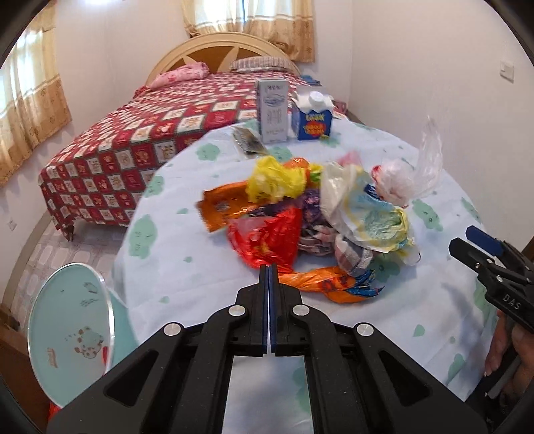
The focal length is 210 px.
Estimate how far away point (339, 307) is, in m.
0.161
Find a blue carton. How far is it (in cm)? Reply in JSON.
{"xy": [312, 120], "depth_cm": 37.4}
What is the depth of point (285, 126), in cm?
37.7
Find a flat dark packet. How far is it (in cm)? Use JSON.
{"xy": [250, 144], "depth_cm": 36.2}
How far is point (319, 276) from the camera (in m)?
0.164
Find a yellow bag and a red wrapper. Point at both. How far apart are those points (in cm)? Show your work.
Yellow bag: at (277, 180), depth ≈ 17.6 cm
Red wrapper: at (267, 237), depth ≈ 17.6 cm
Offset across the image ≈ 5.0 cm
Depth offset = 17.6 - 17.6 = 0.0 cm
Total distance = √(offset across the image² + depth offset²) = √(5.0² + 0.0²) = 5.0 cm
